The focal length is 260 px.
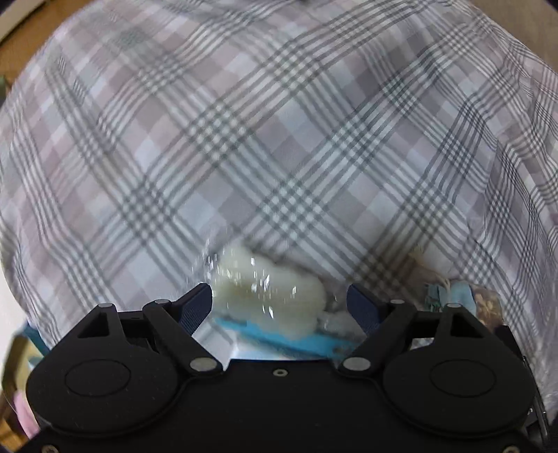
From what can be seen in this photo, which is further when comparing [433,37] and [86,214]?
[433,37]

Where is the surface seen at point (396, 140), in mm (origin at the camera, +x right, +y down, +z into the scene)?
(118, -89, 239)

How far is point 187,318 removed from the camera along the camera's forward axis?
0.343 feet

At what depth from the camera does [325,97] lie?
0.223 meters

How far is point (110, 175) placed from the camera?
20.3cm

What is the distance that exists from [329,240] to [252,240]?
64 mm

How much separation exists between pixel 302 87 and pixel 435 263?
0.676ft

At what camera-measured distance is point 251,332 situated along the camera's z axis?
0.184 meters

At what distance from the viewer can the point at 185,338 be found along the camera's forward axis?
70mm

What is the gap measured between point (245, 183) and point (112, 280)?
15.0cm

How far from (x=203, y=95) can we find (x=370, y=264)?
0.693 feet

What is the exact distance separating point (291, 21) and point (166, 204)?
22.7 centimetres

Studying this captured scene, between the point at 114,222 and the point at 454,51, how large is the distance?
0.482 meters

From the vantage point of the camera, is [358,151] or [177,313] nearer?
[177,313]

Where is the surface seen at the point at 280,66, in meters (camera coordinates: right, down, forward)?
(-0.001, -0.151, 0.212)

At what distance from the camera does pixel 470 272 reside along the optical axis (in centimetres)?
21.4

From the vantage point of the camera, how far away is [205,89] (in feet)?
0.681

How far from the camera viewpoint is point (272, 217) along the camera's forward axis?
218mm

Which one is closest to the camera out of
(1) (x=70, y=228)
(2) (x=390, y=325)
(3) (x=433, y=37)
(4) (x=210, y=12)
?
(2) (x=390, y=325)

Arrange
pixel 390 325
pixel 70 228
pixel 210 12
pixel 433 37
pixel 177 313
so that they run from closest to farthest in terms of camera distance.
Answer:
pixel 390 325, pixel 177 313, pixel 70 228, pixel 210 12, pixel 433 37

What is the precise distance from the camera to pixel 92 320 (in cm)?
7.2

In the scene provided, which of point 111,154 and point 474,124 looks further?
point 474,124

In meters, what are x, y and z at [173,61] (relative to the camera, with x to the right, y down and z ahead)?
(-0.110, -0.169, 0.210)
